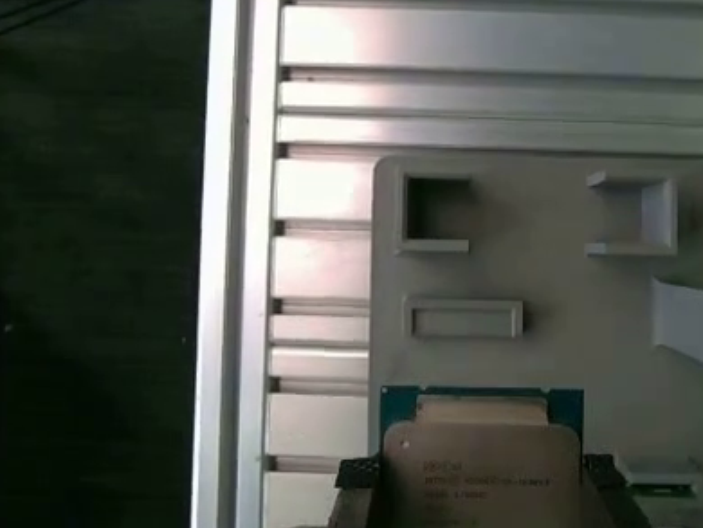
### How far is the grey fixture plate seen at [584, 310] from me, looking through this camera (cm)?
~34.9 cm

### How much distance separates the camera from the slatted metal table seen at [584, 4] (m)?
~0.350 m

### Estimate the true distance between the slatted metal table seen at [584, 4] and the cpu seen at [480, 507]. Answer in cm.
~28.5 cm

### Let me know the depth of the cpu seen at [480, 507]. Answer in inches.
~6.1 in

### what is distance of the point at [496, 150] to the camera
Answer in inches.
~14.1 in

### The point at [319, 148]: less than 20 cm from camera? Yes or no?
no

